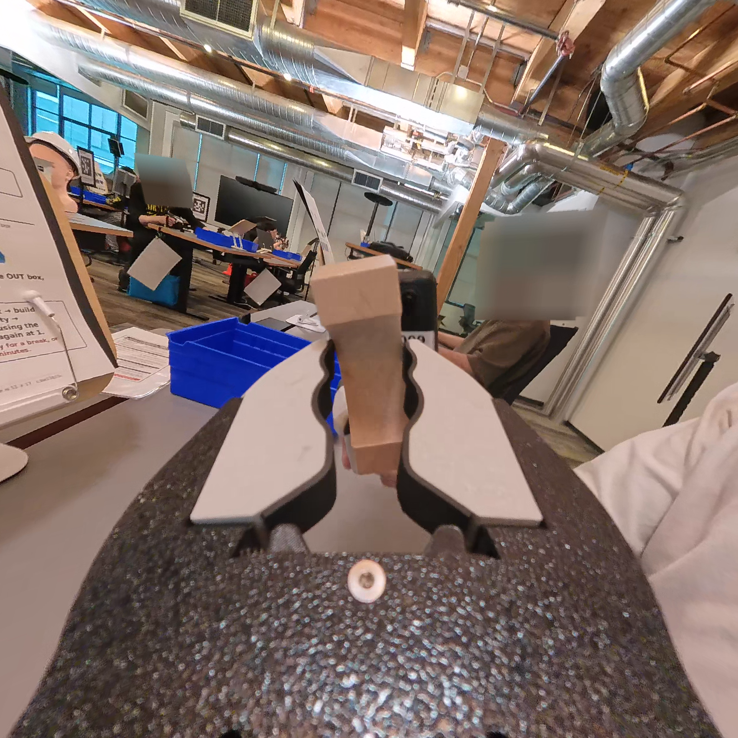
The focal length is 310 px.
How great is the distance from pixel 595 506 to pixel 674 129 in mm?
4571

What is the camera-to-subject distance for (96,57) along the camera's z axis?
4699 millimetres

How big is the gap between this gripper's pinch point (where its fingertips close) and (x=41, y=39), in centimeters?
838.3

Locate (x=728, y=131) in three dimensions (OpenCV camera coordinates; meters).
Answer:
(3.055, -2.019, 2.634)

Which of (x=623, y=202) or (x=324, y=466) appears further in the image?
(x=623, y=202)

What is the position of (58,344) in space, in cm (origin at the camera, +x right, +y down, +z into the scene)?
(-28.3, -2.2, 28.2)

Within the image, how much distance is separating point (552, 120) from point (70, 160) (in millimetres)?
4259

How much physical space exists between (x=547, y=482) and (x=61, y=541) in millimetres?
372

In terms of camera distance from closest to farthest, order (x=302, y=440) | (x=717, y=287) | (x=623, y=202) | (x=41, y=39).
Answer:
1. (x=302, y=440)
2. (x=717, y=287)
3. (x=623, y=202)
4. (x=41, y=39)

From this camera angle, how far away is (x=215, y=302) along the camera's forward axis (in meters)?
3.962

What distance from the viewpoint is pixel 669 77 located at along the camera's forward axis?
2.653 meters

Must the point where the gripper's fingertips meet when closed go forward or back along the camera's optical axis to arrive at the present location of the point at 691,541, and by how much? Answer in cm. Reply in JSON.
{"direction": "forward", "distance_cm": 15.5}

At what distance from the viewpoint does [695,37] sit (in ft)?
7.439

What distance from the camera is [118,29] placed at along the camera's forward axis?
442.9 centimetres

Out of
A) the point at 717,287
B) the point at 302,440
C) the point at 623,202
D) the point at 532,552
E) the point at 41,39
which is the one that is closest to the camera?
the point at 532,552

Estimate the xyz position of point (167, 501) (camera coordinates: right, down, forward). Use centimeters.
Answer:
(-4.2, 2.8, 6.4)

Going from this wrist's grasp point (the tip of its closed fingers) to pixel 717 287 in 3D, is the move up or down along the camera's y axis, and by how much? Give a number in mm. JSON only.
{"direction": "up", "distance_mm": 666}

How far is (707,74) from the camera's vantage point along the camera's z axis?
7.562 feet

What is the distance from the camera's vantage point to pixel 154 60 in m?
4.569

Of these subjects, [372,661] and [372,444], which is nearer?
[372,661]

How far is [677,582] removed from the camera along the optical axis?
0.290m

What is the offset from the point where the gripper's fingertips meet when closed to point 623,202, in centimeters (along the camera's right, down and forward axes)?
(268.1, -174.2, 312.1)

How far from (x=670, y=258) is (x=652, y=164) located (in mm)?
1056

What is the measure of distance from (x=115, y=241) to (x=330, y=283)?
20.031 feet

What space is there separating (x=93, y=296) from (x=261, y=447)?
37.4 centimetres

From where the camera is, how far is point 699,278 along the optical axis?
2.745 meters

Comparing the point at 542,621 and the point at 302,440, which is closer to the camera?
the point at 542,621
